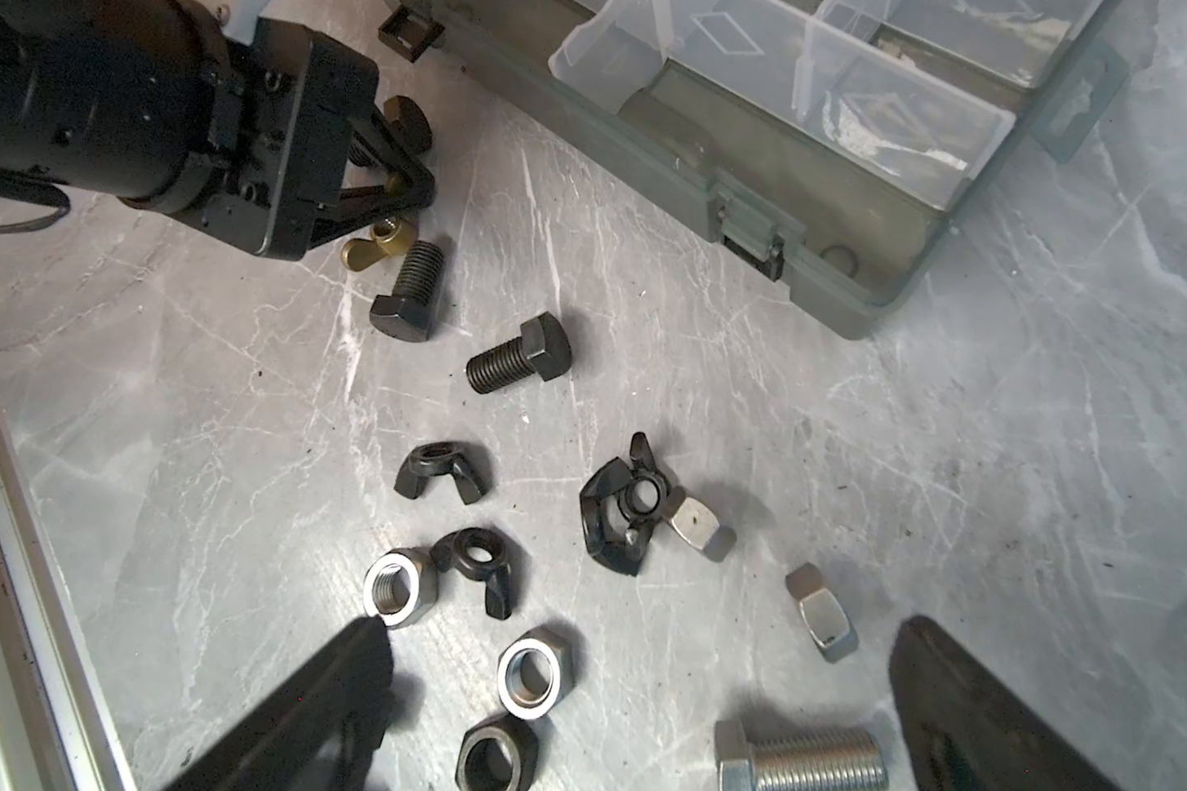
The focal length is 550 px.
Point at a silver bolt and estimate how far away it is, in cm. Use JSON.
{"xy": [822, 766], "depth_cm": 16.3}
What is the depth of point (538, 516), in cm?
21.6
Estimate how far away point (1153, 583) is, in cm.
17.3
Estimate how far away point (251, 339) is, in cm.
26.9
